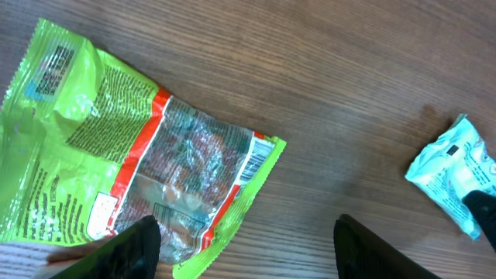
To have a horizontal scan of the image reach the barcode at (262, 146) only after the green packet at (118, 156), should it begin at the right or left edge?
left
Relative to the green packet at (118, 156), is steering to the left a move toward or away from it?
toward
